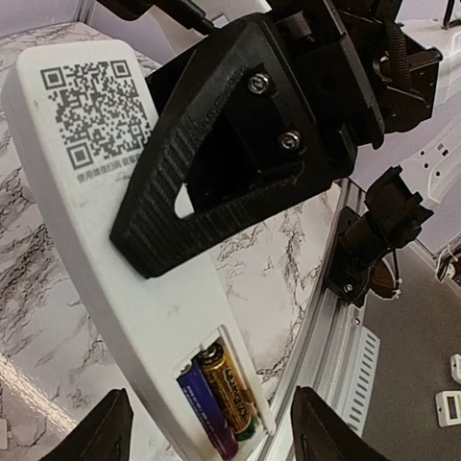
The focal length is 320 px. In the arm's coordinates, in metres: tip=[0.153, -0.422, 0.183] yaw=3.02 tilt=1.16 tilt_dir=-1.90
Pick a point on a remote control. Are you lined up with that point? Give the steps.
Remote control: pixel (101, 239)
Where the gripper would land if lowered vertically: (211, 405)
Offset right in the picture: about -0.043 m
Offset up in the picture: about 0.025 m
Picture right, in the arm's axes = (cos(yaw), sin(yaw)) = (cos(3.02), sin(3.02)) = (-0.993, 0.121)
Picture up, in the arm's axes = (-sin(yaw), cos(yaw)) = (-0.121, -0.993)
Move = offset right * picture right + offset up * picture up = -0.043 * (-0.993, 0.121) + 0.025 * (-0.121, -0.993) = (0.040, -0.030) m
Target = tip + move = (0.153, -0.422) + (0.040, -0.030) = (0.193, -0.452) m
Length of the move = sqrt(0.040^2 + (-0.030)^2) = 0.050 m
Lined up (within 0.02 m)? 0.050 >= 0.02, so no
